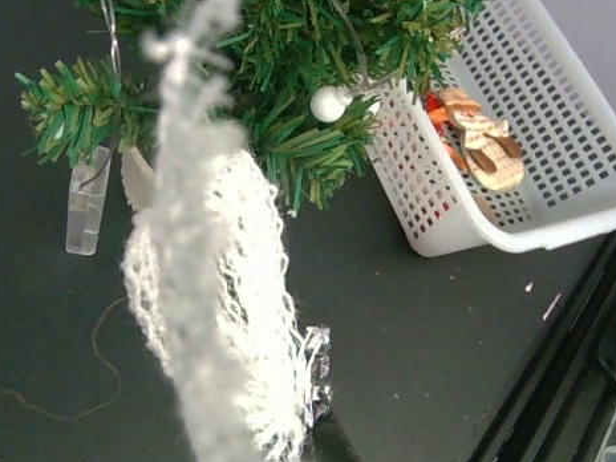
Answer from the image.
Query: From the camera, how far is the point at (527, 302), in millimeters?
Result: approximately 495 mm
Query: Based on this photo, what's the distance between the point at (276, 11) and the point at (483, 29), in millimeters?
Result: approximately 488 mm
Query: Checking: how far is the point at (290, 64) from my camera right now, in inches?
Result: approximately 8.6 in
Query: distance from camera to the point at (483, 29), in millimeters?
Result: approximately 595 mm
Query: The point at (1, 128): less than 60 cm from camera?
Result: yes
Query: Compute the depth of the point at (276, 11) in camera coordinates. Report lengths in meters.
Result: approximately 0.180 m
